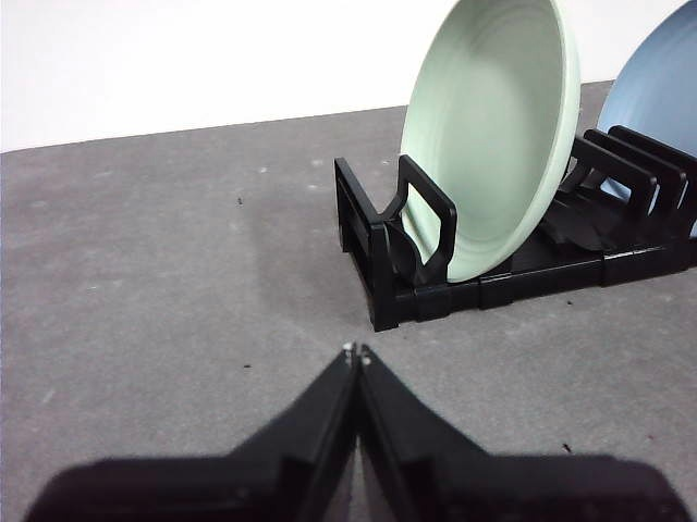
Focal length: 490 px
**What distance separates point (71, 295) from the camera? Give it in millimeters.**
373

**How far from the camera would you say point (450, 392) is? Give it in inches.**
10.9

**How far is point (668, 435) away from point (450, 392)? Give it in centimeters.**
10.7

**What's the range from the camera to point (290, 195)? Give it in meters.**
0.514

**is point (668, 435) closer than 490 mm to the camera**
Yes.

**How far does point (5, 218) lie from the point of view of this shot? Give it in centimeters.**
49.6

